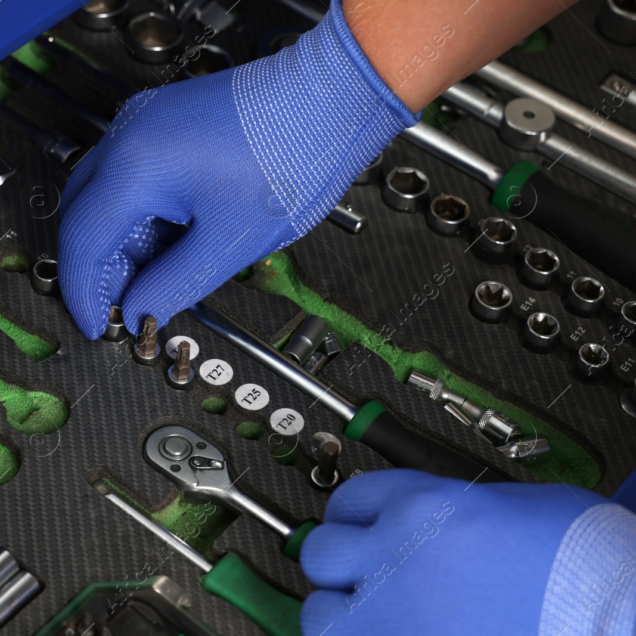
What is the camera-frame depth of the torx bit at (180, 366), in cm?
96.5
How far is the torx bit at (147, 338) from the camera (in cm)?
96.9
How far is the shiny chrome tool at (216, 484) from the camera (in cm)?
93.9
